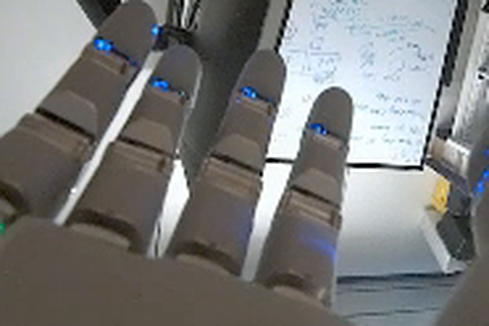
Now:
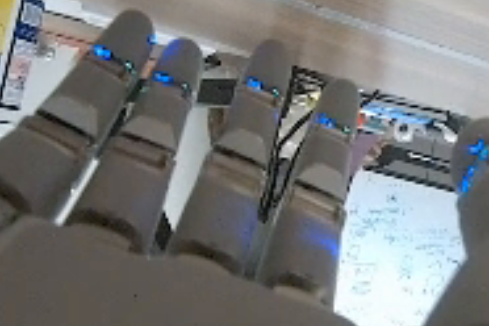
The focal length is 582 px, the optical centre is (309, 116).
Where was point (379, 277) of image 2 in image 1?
[342, 64]
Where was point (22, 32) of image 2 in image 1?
out of view
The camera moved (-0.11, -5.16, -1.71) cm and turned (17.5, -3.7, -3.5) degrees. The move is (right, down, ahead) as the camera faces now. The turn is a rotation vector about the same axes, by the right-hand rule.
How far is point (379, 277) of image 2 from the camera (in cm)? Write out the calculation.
Match in image 1: (342, 64)
Lens distortion: small, but non-square pixels can throw off triangulation
Depth ≈ 242.3 cm
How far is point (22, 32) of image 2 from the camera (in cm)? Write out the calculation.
Match in image 1: out of view, so can't triangulate
Depth ≈ 79.4 cm
